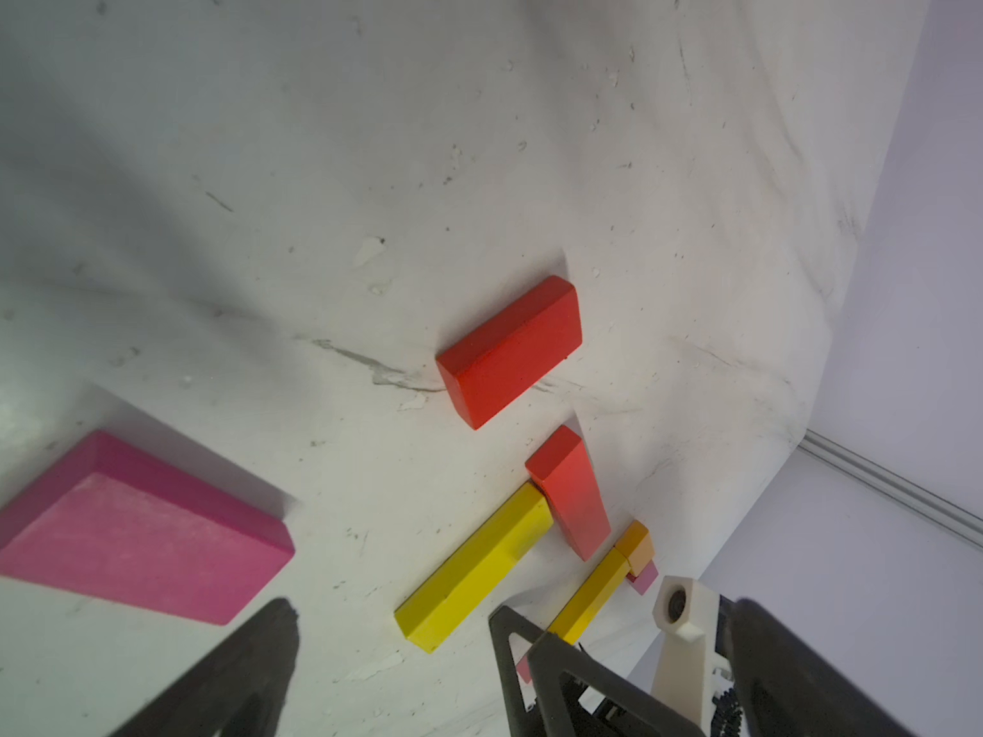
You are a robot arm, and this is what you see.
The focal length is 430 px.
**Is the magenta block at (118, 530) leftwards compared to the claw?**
Yes

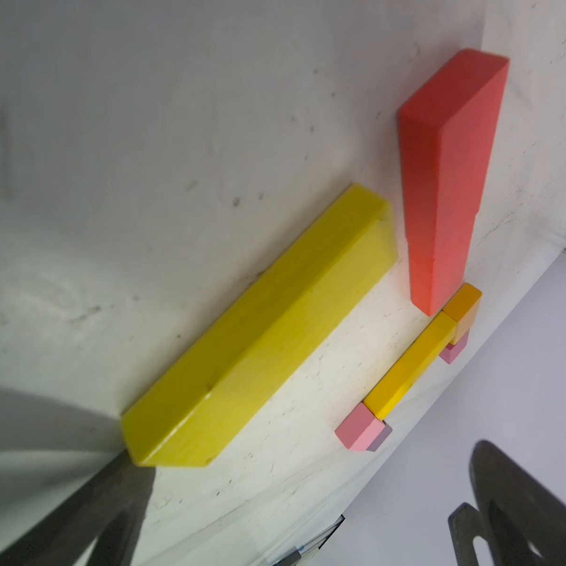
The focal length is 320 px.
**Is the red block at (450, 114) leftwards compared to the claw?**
No

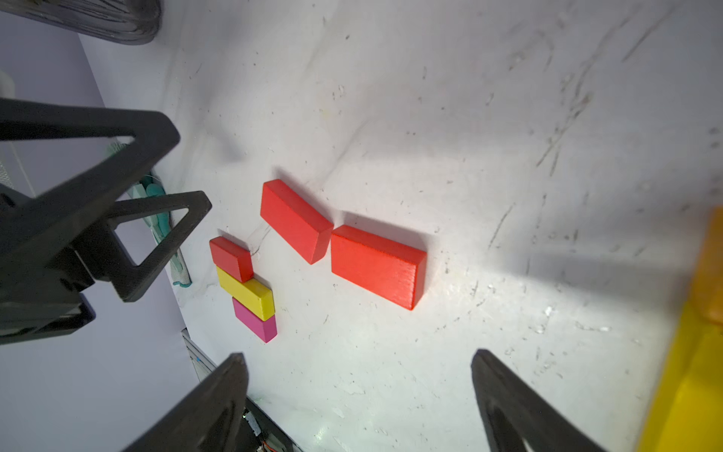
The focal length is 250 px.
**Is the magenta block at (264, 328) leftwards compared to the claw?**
Yes

